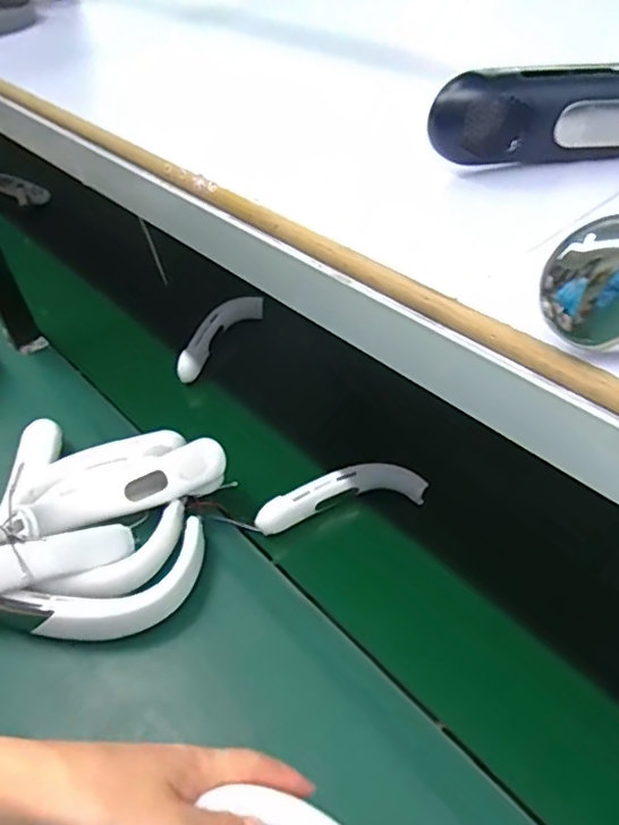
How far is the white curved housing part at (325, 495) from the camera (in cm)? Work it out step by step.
Edges: (254, 519), (428, 482)
Physical size: about 20.9 cm
Size in pixels = sqrt((428 - 254)^2 + (519 - 482)^2) = 178 px
Focal length: about 640 px
Distance = focal length * physical size / size in pixels = 640 * 20.9 / 178 = 75.1 cm
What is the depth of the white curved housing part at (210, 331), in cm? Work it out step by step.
Edges: (177, 375), (261, 296)
Physical size: about 18.4 cm
Size in pixels = sqrt((261 - 177)^2 + (375 - 296)^2) = 115 px
Distance = focal length * physical size / size in pixels = 640 * 18.4 / 115 = 102.4 cm
